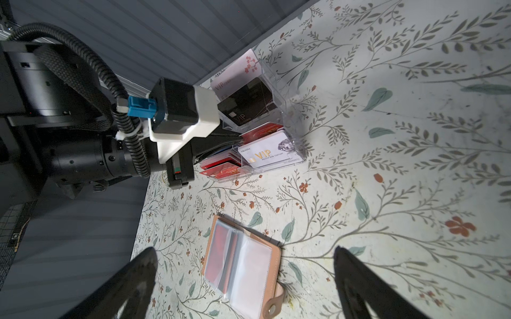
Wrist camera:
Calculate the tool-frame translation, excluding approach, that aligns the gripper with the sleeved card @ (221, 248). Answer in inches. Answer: 1.6 inches to the left, 7.2 inches down.
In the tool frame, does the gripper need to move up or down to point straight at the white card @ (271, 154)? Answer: Down.
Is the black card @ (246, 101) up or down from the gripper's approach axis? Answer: Up.
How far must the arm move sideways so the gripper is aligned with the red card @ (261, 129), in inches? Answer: 0.9 inches to the right.
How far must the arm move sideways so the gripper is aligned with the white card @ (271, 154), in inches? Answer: 1.6 inches to the right.
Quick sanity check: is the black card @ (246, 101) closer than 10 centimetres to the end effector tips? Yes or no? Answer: No.
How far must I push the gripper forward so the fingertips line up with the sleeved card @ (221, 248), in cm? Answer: 14.4 centimetres.
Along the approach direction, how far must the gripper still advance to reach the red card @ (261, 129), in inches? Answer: 7.1 inches.
